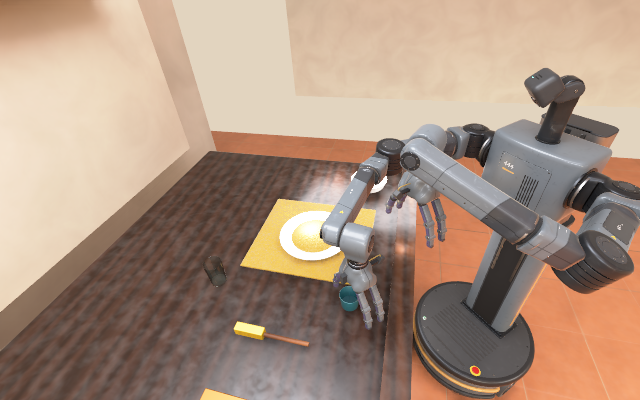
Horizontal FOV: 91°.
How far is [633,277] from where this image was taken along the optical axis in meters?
2.173

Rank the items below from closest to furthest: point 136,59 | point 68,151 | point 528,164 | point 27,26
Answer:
point 528,164
point 27,26
point 68,151
point 136,59

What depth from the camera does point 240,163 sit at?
6.231 ft

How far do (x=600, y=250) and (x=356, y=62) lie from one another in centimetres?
471.8

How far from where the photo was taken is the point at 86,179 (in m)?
1.380

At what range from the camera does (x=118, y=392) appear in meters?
0.915

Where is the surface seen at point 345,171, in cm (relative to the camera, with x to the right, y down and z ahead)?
(14.3, -16.0, 176.2)

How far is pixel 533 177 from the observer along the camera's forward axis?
0.985 m

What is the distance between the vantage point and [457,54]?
14.408ft

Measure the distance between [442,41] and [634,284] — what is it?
356.7 cm

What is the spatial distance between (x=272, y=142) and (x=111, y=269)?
2.976m

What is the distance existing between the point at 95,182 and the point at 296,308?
1.091 m

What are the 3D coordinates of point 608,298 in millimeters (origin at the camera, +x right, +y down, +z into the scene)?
(1892, 646, 2060)

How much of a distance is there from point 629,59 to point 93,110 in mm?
5695

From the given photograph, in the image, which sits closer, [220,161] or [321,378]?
[321,378]

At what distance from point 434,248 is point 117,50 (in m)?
2.374

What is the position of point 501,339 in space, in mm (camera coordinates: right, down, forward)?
(942, 724, 1629)

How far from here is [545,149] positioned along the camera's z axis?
0.943 metres

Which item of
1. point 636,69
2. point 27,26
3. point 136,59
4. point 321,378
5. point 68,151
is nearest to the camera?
point 321,378

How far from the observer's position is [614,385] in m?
1.664

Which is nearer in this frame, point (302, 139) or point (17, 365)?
point (17, 365)

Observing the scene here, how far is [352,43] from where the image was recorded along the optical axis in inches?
182.81
